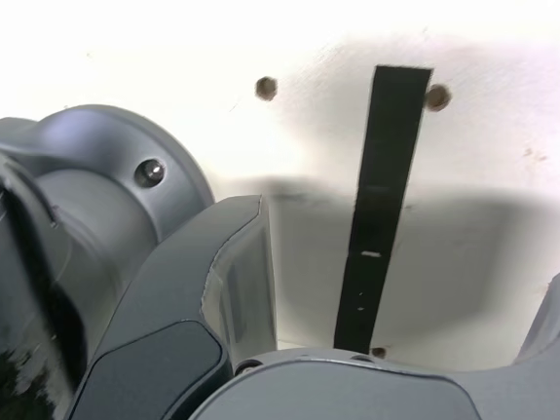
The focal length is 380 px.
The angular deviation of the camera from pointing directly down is 30 degrees.
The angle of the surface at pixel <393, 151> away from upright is 90 degrees.
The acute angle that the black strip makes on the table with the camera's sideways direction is 88 degrees.
